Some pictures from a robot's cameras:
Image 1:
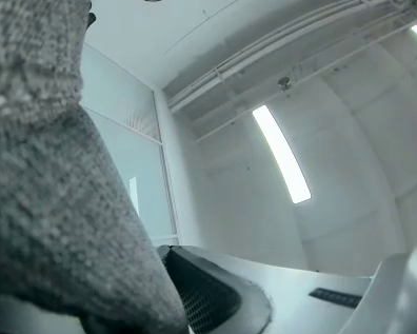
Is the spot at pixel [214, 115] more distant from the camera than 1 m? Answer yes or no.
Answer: yes
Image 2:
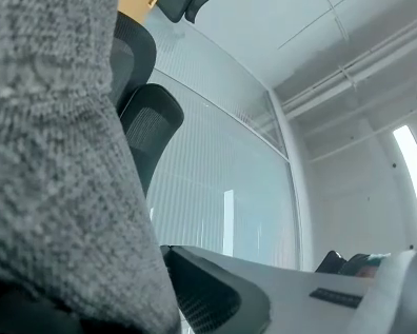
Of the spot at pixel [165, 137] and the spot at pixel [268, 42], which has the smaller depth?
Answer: the spot at pixel [165, 137]
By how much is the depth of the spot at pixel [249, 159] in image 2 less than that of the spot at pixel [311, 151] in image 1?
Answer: 1.20 m
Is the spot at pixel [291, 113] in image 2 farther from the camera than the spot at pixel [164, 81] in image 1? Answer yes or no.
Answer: no
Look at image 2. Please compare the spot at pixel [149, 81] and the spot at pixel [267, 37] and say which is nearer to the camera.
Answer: the spot at pixel [149, 81]
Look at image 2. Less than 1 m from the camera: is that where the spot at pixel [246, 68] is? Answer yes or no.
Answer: no
